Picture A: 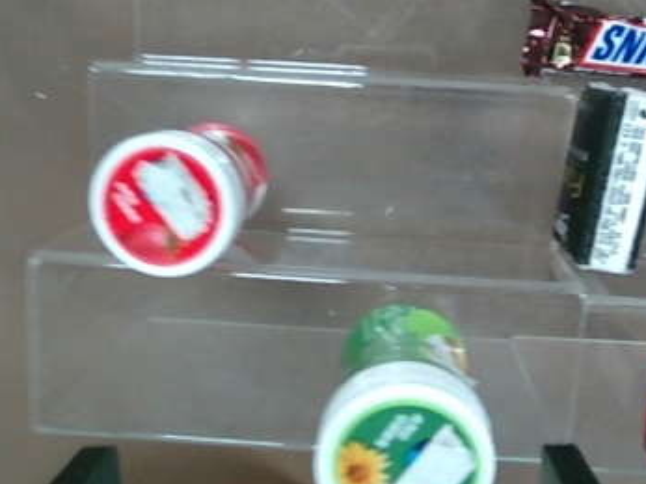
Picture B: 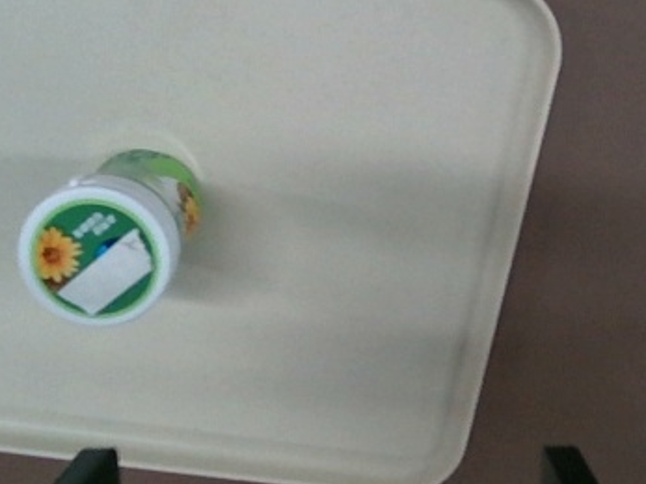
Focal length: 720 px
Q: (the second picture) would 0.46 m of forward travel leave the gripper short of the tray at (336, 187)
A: nope
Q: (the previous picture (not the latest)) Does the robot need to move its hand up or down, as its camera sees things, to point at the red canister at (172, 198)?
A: up
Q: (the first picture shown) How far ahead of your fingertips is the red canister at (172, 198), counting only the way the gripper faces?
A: 0.117 m
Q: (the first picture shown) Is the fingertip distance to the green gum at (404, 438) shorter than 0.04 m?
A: nope
